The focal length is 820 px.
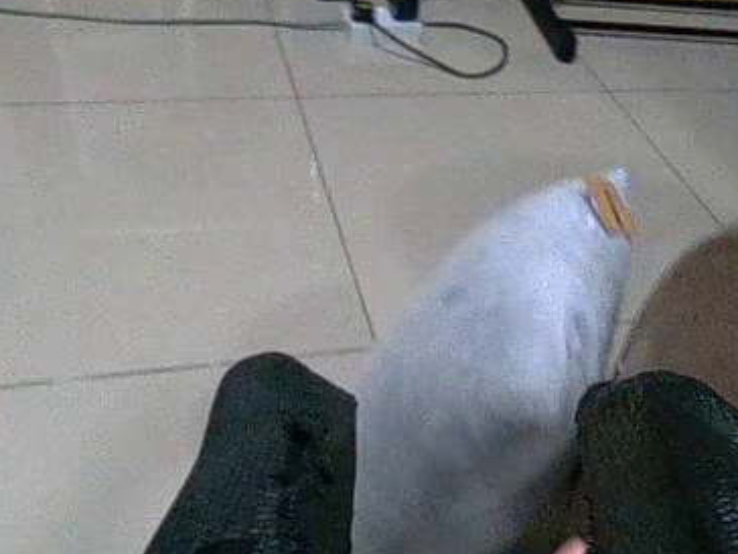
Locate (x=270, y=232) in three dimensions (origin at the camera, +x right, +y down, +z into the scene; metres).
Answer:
(-0.124, -0.055, 1.072)

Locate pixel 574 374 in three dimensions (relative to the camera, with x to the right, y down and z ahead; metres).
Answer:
(0.108, 0.051, 0.421)

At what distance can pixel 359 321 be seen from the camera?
96.3 centimetres

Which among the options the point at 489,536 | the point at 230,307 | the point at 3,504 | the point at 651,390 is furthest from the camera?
the point at 230,307

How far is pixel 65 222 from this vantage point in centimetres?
106.3

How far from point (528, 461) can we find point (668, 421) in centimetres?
35.8

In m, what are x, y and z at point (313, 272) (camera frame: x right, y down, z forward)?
(-0.066, -0.003, 1.021)

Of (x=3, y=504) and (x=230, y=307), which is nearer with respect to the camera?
(x=3, y=504)

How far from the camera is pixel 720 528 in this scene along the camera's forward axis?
2.48 inches

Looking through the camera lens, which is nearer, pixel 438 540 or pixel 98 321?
pixel 438 540

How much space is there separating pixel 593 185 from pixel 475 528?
24.5 centimetres

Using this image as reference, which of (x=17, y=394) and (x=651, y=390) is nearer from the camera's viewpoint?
(x=651, y=390)

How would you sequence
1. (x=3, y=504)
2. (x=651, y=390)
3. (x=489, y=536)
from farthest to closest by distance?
(x=3, y=504)
(x=489, y=536)
(x=651, y=390)

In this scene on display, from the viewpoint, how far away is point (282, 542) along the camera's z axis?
0.063 metres

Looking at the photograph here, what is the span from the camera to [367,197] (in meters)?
1.143

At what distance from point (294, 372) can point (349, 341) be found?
85.0 centimetres

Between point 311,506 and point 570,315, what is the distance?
15.71 inches

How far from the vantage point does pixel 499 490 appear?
446 mm

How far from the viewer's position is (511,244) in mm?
514

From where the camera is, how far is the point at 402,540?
523 mm

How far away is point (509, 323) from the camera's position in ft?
1.466

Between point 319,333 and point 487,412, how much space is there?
53.3cm

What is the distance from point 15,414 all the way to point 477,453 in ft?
1.912
